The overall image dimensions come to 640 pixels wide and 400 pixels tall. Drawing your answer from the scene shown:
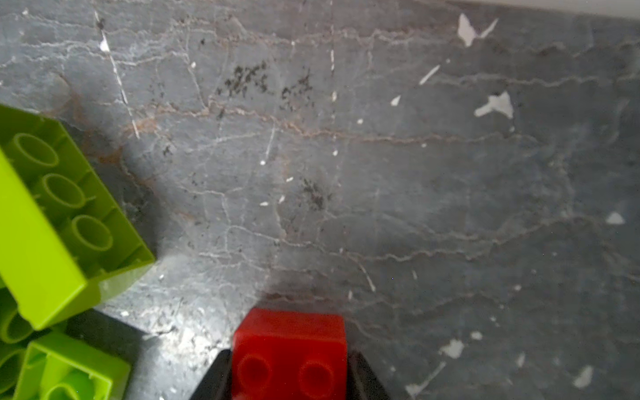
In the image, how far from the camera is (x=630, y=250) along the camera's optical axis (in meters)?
0.098

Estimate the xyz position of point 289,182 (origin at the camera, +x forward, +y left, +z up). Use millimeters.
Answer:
(101, 11, 6)

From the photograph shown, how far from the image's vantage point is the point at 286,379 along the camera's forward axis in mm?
80

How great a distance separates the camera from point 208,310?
0.101 metres

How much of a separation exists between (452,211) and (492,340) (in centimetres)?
3.9

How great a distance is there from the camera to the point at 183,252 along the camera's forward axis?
10.2cm

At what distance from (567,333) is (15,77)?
0.211 m

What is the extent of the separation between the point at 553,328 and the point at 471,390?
0.030 metres

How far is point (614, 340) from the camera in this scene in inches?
3.86

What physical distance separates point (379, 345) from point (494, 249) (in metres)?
0.046

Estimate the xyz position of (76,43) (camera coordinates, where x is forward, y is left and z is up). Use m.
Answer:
(0.103, 0.093, 0.056)

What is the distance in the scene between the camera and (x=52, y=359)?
0.310ft

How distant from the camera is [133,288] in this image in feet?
0.334

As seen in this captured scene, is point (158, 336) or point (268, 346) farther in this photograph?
point (158, 336)

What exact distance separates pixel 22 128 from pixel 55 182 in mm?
22

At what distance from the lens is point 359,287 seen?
10.0 cm

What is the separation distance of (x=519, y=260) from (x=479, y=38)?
6.7 centimetres

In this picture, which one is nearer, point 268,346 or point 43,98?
point 268,346

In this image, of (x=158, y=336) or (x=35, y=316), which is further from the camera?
(x=158, y=336)

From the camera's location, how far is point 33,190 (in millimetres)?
80

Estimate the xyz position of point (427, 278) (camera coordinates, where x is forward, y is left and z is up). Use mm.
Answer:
(100, -34, -24)
